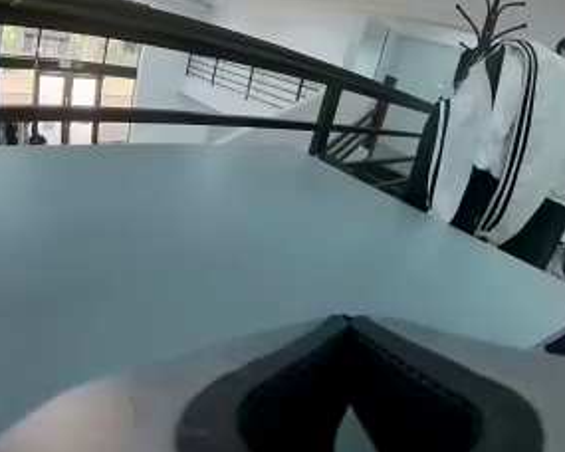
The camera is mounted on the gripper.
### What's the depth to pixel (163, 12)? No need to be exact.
0.55 meters, roughly.

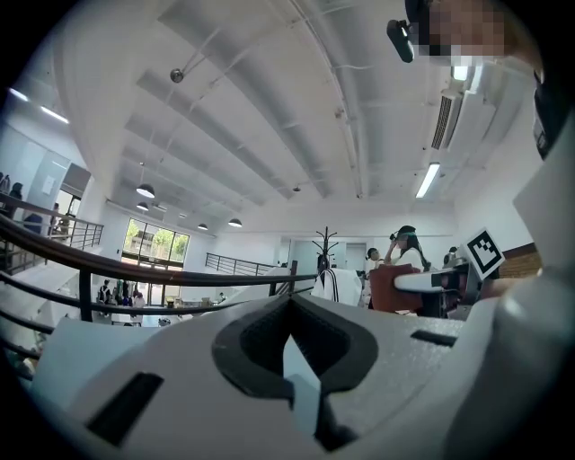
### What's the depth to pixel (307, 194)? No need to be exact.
4.78 meters, roughly.

